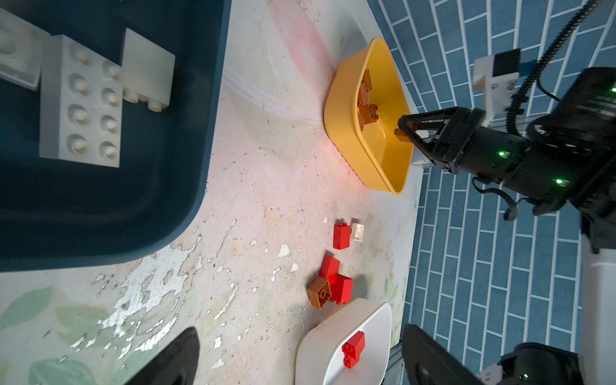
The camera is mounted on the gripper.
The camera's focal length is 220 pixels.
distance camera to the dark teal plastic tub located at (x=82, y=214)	15.1 cm
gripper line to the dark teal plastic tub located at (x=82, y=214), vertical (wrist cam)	1.5 cm up
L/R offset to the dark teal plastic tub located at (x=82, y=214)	15.4 cm to the left
